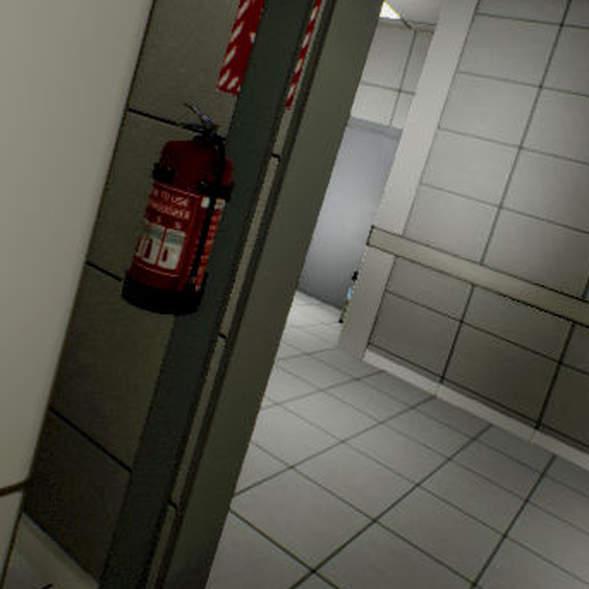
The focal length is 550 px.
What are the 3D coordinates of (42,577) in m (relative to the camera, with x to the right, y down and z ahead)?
(-0.75, 0.86, 1.90)

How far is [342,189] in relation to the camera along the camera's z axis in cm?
641

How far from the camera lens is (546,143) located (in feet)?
12.8

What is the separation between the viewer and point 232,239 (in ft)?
4.78

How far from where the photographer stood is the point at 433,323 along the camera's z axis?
448 cm

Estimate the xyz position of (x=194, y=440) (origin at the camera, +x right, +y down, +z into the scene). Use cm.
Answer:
(-25, 38, 156)

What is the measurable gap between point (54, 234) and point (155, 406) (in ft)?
2.25

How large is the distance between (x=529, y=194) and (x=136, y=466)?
11.3 ft

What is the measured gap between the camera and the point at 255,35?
143cm

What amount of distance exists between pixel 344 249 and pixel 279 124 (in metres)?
5.07

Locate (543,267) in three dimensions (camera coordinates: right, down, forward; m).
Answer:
(1.90, -0.21, 3.94)

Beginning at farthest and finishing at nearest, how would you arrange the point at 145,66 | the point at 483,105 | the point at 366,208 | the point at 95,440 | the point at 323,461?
the point at 366,208 → the point at 483,105 → the point at 323,461 → the point at 95,440 → the point at 145,66

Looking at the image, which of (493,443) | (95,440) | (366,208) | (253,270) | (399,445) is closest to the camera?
(253,270)

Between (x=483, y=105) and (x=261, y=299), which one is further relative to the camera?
(x=483, y=105)

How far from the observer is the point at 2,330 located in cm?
109

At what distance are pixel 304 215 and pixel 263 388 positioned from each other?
20.9 inches

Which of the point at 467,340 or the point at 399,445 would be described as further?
the point at 467,340

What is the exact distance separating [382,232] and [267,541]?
2967 mm

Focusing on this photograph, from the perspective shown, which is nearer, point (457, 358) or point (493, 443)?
point (493, 443)

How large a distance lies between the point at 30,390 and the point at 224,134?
761 millimetres

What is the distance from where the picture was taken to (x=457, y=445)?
362cm

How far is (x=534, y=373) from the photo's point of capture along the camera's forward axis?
4003 mm

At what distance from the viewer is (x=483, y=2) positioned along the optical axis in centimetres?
416
